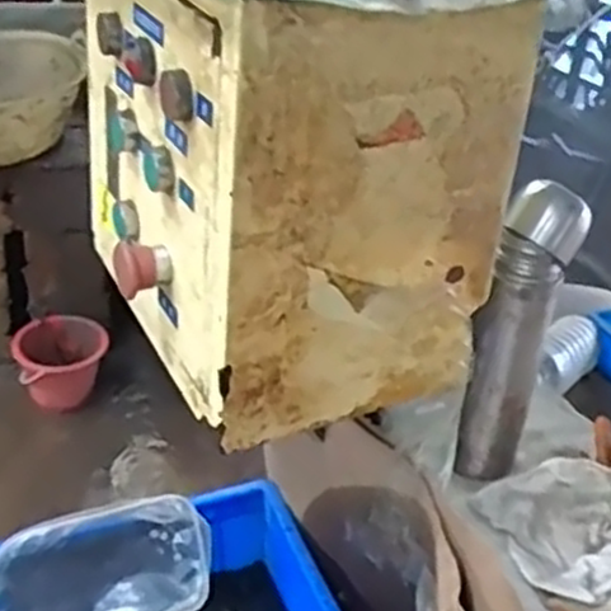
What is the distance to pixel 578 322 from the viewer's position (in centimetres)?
93.4

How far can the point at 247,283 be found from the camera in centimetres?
50.9

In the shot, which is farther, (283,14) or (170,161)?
(170,161)

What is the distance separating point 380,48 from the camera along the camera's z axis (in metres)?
0.464

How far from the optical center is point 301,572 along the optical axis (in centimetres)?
84.5

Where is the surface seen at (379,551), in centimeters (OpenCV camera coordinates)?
(6.4, 21.2, 78.5)

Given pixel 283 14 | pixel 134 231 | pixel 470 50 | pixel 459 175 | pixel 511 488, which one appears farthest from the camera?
pixel 511 488

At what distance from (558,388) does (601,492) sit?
0.527 feet

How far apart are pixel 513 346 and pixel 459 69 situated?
11.07 inches

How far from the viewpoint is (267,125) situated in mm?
464

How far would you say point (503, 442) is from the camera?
0.760 meters

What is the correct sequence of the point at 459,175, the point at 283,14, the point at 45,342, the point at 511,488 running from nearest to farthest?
1. the point at 283,14
2. the point at 459,175
3. the point at 511,488
4. the point at 45,342

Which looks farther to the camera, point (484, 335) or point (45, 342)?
point (45, 342)

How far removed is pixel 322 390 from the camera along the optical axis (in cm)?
58.2

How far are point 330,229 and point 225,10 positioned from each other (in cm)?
14.5

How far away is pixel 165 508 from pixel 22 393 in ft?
4.354

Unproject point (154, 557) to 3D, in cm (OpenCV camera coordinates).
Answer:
(-13.8, 22.9, 84.0)

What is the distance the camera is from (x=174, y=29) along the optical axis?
51.0 centimetres

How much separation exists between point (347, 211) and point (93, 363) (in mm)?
1669

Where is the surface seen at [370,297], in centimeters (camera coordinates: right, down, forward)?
(4.1, -0.5, 55.9)

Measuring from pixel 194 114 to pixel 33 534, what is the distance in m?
0.502

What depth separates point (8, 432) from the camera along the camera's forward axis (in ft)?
6.736

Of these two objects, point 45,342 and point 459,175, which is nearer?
point 459,175
